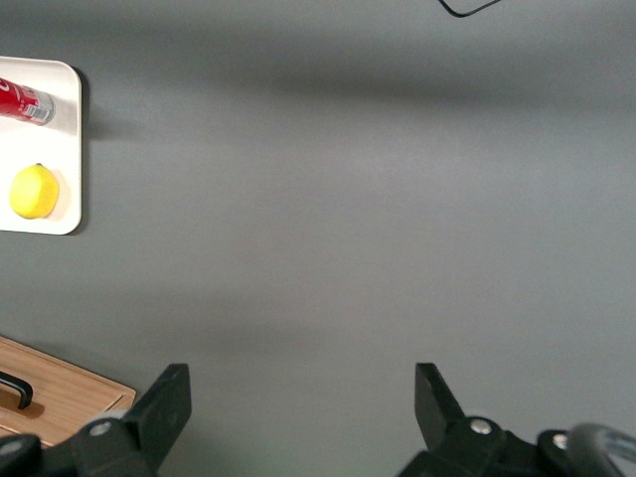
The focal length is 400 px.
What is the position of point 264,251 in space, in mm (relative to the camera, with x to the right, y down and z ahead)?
(-92, 25, 613)

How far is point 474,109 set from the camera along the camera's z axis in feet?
1.94

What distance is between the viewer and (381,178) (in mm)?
602

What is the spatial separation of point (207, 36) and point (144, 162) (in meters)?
0.20

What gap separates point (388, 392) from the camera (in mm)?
651

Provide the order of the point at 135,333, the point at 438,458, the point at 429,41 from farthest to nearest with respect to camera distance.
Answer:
the point at 135,333 > the point at 429,41 > the point at 438,458

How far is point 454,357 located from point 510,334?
0.317ft

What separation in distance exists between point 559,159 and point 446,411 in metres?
0.62

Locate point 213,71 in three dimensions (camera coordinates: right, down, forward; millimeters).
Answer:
(-161, -238, 573)

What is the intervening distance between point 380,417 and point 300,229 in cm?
34.2

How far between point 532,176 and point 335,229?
0.31 meters

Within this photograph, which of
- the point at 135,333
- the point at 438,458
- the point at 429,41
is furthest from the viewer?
the point at 135,333

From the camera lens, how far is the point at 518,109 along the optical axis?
594 mm

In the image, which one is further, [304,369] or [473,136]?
[304,369]

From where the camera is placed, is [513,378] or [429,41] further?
[513,378]

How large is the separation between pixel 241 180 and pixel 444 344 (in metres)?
0.41

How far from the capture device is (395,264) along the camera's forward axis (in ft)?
2.04

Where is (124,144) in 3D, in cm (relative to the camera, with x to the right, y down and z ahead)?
(-29.4, -13.4, 58.5)

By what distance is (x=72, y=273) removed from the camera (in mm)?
613

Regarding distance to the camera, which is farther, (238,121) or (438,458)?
(238,121)

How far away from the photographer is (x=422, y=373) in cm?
13.1

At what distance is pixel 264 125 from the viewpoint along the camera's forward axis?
1.924 ft

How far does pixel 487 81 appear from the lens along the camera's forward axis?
587 mm
